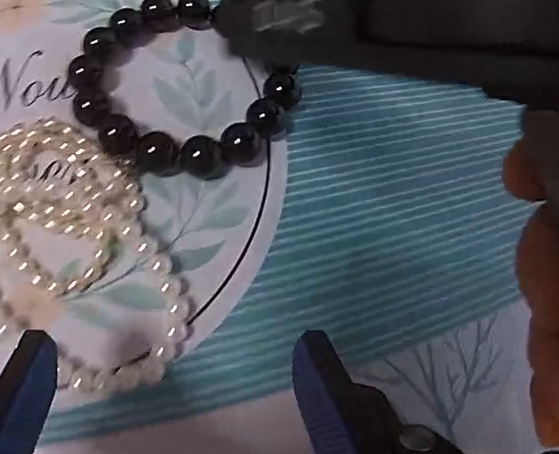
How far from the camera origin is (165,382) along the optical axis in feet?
0.504

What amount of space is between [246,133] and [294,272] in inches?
2.05

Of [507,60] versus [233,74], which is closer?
[507,60]

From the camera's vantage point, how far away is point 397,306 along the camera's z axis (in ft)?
0.604

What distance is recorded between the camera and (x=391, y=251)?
19.2cm

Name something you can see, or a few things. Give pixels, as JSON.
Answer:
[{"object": "pearl necklace", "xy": [66, 277]}]

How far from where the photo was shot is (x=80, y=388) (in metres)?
0.145

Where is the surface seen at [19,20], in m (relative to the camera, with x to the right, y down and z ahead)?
(-0.111, -0.092, 0.189)

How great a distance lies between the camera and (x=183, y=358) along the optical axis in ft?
0.519

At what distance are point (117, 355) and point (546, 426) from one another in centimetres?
12.7

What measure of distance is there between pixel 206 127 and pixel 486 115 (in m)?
0.140

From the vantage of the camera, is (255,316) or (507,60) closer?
(507,60)

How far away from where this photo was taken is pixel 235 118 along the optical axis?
0.196m

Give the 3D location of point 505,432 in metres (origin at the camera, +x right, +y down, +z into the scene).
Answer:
(0.093, 0.080, 0.177)

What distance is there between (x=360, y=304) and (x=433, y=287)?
1.29 inches

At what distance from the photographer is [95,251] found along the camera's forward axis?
15.9cm

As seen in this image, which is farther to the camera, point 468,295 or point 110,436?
point 468,295

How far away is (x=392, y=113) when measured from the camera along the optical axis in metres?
0.218
